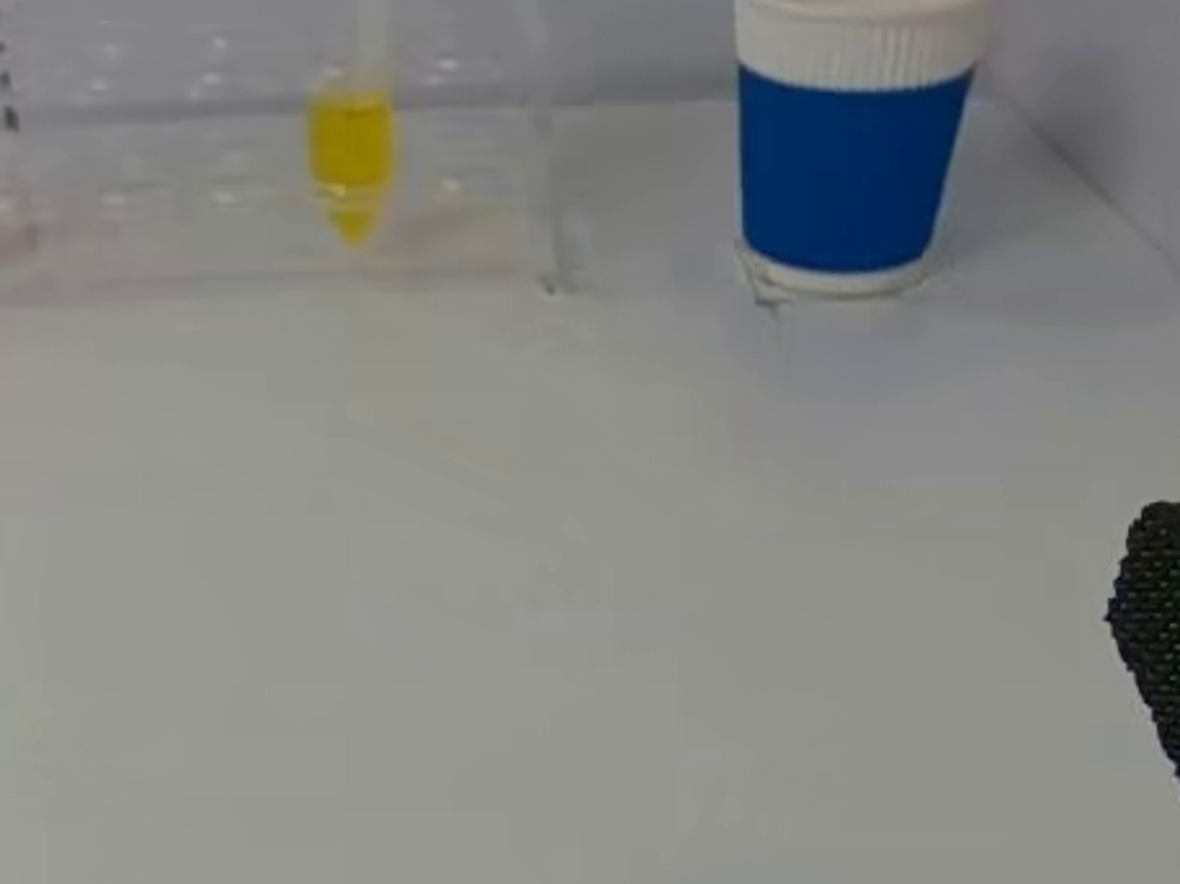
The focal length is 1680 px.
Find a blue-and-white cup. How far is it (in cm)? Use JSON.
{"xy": [866, 11], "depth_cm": 46.7}
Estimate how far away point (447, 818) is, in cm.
34.0
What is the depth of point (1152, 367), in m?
0.479
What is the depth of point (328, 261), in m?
0.549
